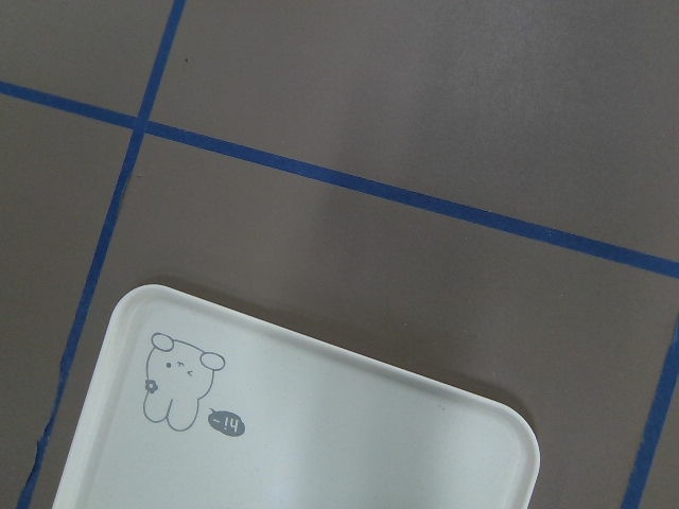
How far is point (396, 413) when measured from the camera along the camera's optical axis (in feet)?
1.09

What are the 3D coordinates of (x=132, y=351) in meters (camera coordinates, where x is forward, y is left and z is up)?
(0.366, 0.155, -0.074)

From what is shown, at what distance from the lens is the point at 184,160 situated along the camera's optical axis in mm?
373

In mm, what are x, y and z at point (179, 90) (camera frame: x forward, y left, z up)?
(376, 123, 125)

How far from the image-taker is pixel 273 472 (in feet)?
1.13

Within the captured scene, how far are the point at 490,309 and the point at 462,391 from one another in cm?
5.8

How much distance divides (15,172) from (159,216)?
13.4 centimetres

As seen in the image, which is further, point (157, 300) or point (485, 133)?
point (157, 300)

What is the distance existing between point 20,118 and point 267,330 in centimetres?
27.2

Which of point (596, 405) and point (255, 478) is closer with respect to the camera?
point (596, 405)

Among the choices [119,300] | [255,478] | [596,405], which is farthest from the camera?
[119,300]

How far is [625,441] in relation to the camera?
12.25 inches

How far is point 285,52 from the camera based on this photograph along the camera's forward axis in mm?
364

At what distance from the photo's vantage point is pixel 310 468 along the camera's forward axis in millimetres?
341

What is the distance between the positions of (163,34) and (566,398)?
0.39 m

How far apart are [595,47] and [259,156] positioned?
243 mm

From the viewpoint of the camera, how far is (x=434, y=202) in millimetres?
339

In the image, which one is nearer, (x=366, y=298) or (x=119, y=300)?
(x=366, y=298)

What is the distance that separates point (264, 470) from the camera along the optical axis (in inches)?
13.61

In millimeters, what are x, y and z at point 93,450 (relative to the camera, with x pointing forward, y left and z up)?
(367, 185, -149)

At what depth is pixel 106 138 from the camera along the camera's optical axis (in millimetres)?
385

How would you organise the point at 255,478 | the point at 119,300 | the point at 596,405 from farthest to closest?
1. the point at 119,300
2. the point at 255,478
3. the point at 596,405

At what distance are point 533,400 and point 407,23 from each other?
0.899 ft
